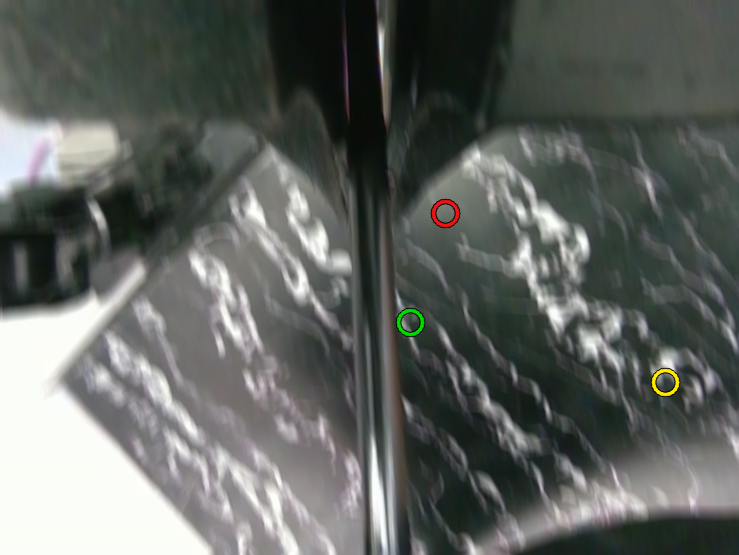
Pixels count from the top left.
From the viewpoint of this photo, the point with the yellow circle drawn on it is 0.367 metres away.
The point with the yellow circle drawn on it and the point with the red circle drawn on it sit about 0.203 metres from each other.
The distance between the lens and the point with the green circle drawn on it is 0.414 metres.
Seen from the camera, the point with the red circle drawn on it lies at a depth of 0.377 metres.
